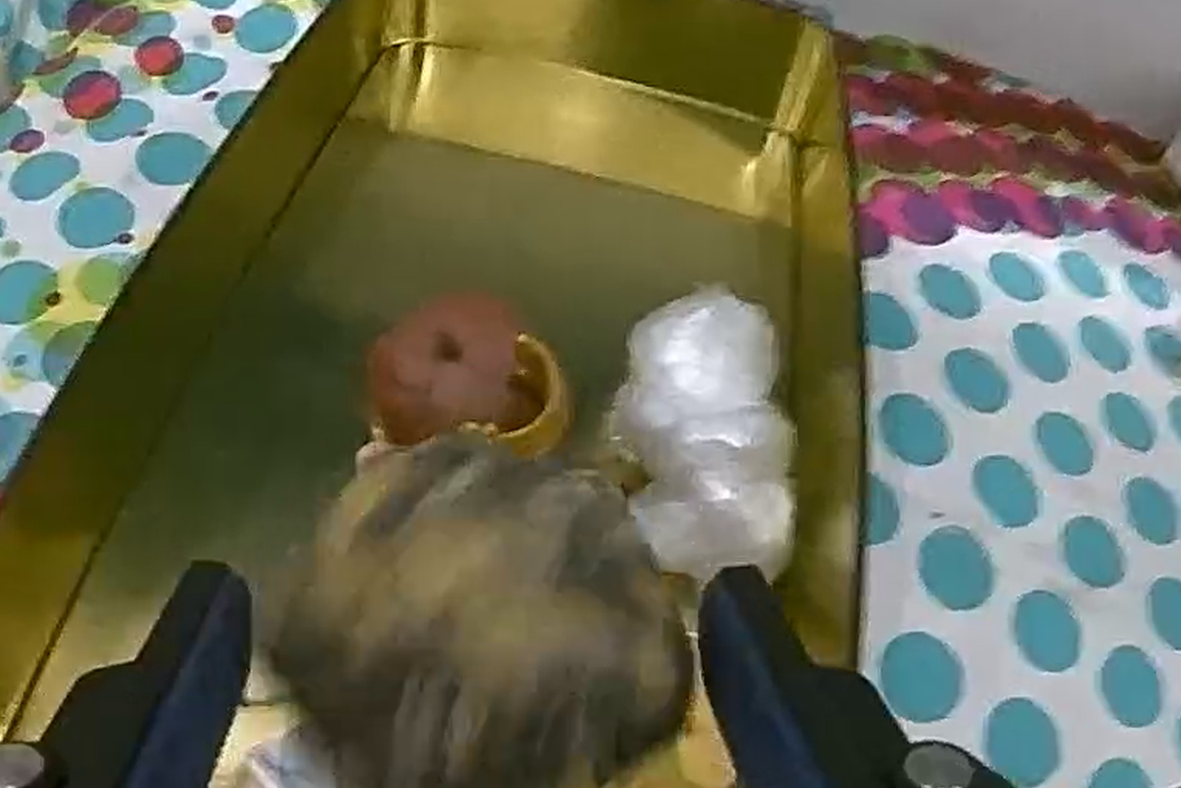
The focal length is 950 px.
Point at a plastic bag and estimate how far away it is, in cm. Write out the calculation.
Pixel: (698, 418)
Endpoints: (630, 451), (788, 423)
Size in the image = sqrt((788 - 630)^2 + (451 - 423)^2) = 160 px
Real size ≈ 3.6 cm
Depth = focal length * real size / size in the image = 950 * 3.6 / 160 = 21.4 cm
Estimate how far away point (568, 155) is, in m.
0.309
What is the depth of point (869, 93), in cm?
36.0
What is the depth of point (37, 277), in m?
0.261
